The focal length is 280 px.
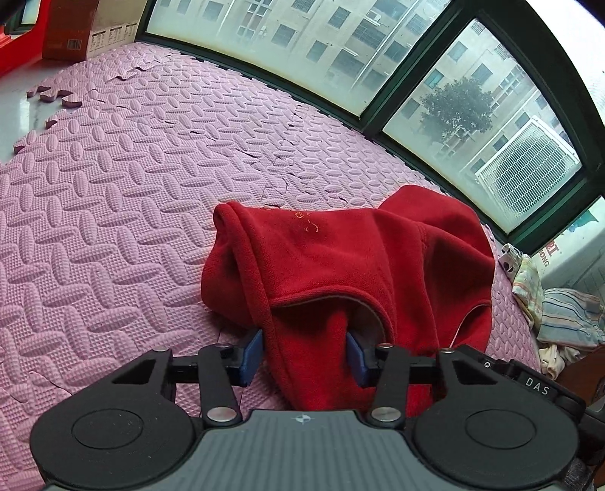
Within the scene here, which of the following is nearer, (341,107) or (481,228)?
(481,228)

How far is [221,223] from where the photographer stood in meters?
0.179

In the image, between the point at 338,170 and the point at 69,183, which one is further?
the point at 338,170

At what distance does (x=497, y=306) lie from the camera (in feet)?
1.388

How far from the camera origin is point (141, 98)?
277 millimetres

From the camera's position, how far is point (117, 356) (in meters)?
0.133

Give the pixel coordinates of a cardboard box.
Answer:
(87, 30)

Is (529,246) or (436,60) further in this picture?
(529,246)

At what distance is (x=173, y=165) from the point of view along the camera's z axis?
0.239 m

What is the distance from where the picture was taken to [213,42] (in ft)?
1.462

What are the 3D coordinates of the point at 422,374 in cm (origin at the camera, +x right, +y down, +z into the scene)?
(4.4, 4.0, 9.2)

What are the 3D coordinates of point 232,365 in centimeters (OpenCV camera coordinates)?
(-2.7, 3.7, 9.9)

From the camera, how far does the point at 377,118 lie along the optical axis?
52.6 cm

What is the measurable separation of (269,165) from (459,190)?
0.593 metres

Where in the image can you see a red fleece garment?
(340, 260)

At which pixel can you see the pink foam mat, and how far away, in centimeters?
(113, 188), 19.1 centimeters

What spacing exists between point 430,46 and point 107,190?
584 millimetres

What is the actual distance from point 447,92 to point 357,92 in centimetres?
20.8

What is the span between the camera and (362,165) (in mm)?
439

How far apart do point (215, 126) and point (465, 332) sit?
1.220 ft
